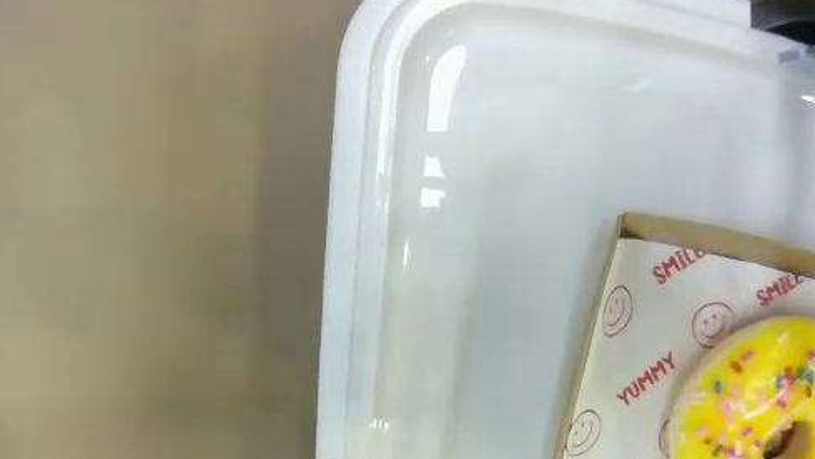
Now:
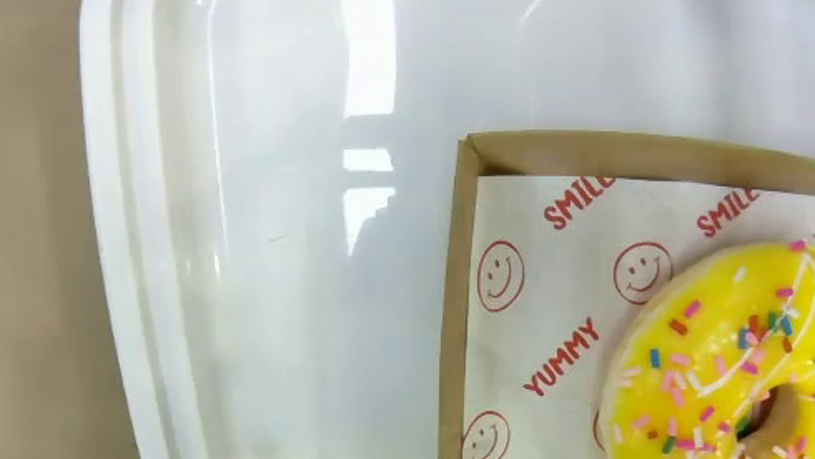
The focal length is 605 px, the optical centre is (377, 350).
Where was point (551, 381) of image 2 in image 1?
[636, 395]
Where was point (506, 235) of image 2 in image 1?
[625, 282]
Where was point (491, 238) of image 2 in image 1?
[616, 283]
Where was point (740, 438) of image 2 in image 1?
[765, 457]
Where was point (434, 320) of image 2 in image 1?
[561, 335]
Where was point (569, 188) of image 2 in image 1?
[673, 255]
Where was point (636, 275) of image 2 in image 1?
[707, 325]
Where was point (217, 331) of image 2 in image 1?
[394, 318]
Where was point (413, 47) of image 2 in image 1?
[582, 133]
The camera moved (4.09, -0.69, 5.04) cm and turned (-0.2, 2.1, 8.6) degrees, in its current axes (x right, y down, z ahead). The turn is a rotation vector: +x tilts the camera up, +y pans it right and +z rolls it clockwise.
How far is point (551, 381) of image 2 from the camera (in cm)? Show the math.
In image 1: (636, 395)
Lens distortion: too large to triangulate
Estimated depth ≈ 16.4 cm
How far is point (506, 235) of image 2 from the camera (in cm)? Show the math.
In image 1: (625, 282)
Lens distortion: too large to triangulate
Estimated depth ≈ 15.0 cm
